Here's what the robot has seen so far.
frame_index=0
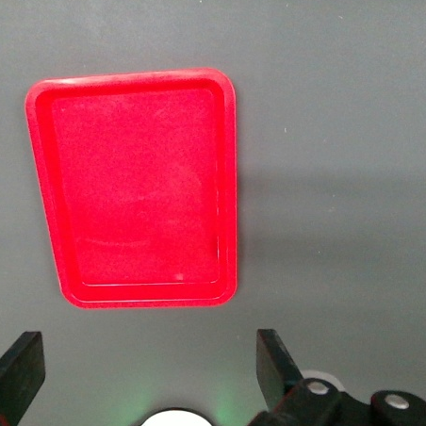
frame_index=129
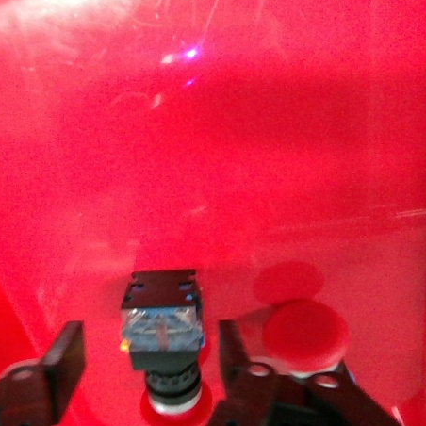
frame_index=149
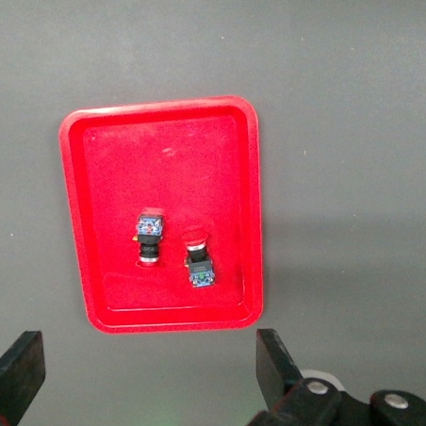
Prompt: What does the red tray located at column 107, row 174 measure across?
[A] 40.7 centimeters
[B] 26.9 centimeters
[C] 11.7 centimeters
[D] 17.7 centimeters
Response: [B]

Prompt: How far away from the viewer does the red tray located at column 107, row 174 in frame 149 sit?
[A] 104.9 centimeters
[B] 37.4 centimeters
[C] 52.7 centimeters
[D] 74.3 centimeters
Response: [C]

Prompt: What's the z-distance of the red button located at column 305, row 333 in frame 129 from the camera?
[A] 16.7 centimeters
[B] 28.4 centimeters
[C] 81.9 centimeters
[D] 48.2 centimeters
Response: [A]

